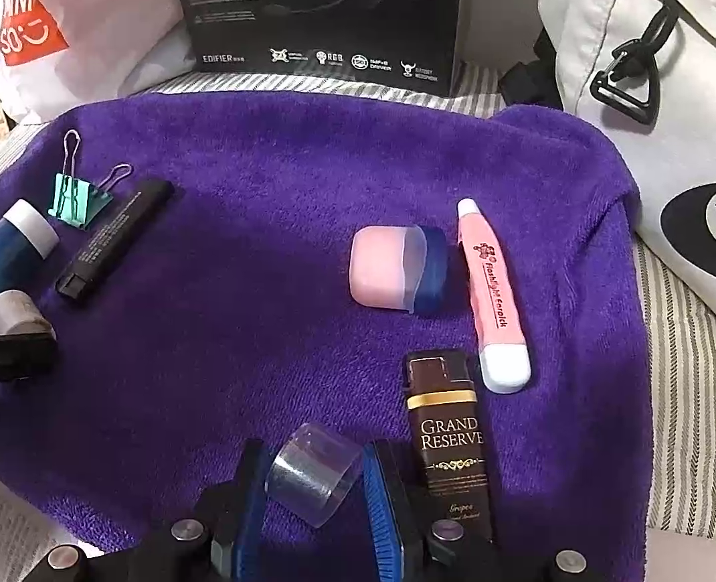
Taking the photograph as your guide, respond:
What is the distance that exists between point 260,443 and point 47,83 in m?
0.35

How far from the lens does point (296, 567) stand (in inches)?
3.97

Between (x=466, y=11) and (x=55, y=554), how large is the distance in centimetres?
34.8

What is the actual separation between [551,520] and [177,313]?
15.7 centimetres

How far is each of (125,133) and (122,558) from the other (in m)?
0.24

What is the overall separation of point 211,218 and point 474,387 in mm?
138

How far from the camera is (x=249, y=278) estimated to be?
0.538 ft

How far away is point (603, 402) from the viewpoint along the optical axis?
11.4 centimetres

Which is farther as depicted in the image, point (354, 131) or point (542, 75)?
point (542, 75)

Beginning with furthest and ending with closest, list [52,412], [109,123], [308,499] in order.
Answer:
[109,123] → [52,412] → [308,499]

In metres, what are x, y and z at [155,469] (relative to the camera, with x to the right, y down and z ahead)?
(-0.068, 0.059, 0.118)

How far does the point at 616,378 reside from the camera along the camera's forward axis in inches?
4.47

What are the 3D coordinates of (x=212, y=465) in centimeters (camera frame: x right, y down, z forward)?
(-4.7, 5.6, 12.0)

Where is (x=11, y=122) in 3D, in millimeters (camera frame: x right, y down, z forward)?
(-586, -327, 488)

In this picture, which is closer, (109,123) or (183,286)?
(183,286)

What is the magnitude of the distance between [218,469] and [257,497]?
41mm

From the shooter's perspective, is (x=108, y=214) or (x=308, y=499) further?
(x=108, y=214)

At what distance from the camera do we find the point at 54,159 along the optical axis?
20.4 centimetres

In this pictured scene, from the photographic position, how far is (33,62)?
8.51 inches

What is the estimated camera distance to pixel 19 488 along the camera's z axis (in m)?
0.09

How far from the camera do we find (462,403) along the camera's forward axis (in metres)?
0.12

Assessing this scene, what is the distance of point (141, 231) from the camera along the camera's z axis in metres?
0.18

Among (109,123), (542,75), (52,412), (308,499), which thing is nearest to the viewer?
(308,499)
